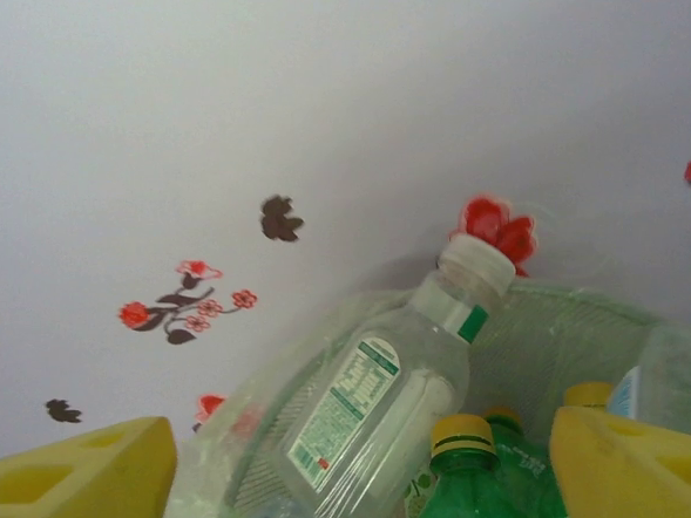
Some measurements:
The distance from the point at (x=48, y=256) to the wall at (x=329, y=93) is ten inches.
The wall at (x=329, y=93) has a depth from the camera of twelve inches.
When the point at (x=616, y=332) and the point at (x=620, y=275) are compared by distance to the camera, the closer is the point at (x=616, y=332).
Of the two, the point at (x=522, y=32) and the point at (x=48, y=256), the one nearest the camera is the point at (x=522, y=32).
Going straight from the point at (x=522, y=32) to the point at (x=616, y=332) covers seven inches.
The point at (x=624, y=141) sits thirteen inches from the camera.
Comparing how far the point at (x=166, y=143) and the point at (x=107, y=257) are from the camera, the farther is the point at (x=107, y=257).
